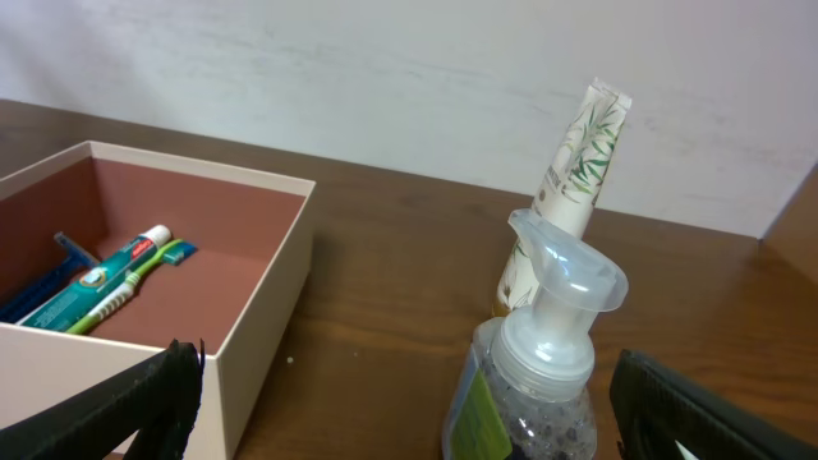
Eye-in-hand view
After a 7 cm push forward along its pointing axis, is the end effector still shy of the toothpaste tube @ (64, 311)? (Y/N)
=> Y.
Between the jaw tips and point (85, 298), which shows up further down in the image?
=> The jaw tips.
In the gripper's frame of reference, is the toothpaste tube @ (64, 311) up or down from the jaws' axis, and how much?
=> Down by 9.5 cm.
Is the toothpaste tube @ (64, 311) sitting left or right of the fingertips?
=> left
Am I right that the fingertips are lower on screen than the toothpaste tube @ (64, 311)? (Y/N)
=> Y.
